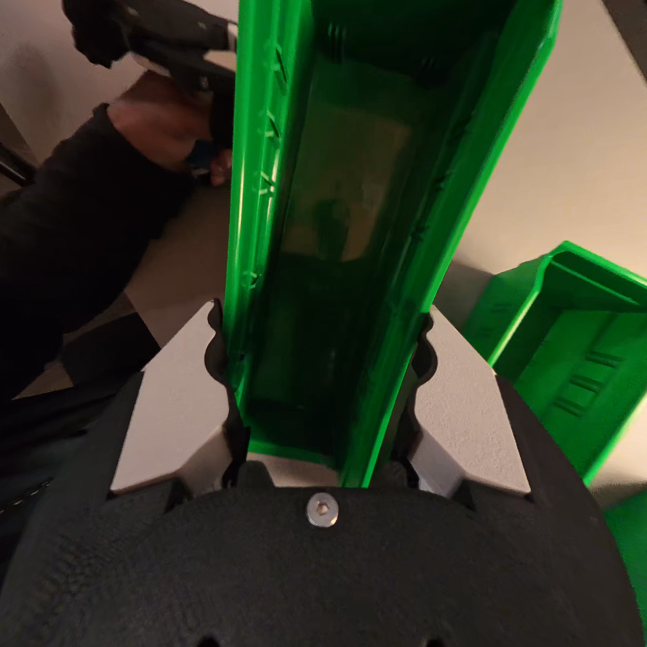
**Question:** depth from camera for the spot at (461, 299)
**Answer:** about 29.0 cm

**Question:** Work out how far the spot at (259, 552) is from the camera's viewpoint.
**Answer:** about 4.5 cm

**Question:** Seen from the camera, which is farther off, the spot at (17, 100) or the spot at (168, 608)?
**Answer:** the spot at (17, 100)

**Question:** Quick one: depth of the spot at (158, 262)?
**Answer:** about 31.9 cm

**Question:** Tell me how far into the scene the spot at (317, 376) sits, measured from the camera.
**Answer:** about 21.8 cm

**Question:** What is the distance between the spot at (158, 262) and the spot at (17, 100), measured point to point?
**Answer:** about 24.8 cm

